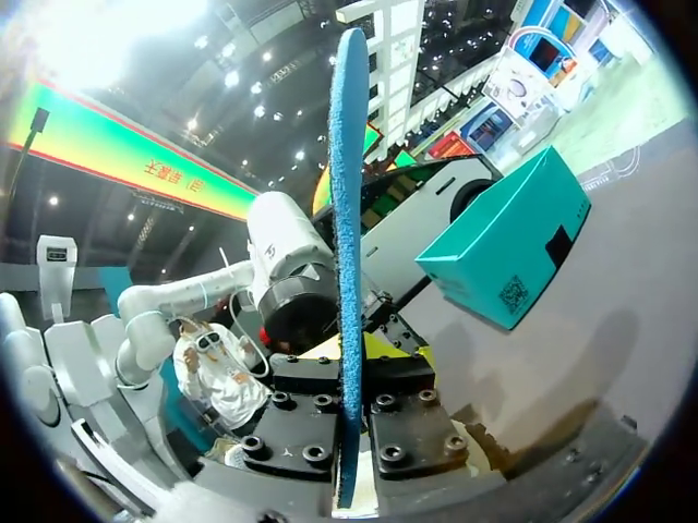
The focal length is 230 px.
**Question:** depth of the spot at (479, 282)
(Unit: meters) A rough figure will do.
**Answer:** 0.28 meters from the camera.

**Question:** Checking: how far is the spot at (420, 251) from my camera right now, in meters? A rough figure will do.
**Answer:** The depth is 2.54 meters.

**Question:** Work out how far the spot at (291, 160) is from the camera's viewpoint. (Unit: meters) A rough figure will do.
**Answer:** Its depth is about 6.55 meters.

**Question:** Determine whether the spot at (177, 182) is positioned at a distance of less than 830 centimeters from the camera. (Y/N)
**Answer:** Y.

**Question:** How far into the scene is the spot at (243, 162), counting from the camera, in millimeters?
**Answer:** I'd say 5589 millimeters.

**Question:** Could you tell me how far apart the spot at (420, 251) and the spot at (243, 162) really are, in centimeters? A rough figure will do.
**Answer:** 547 centimeters

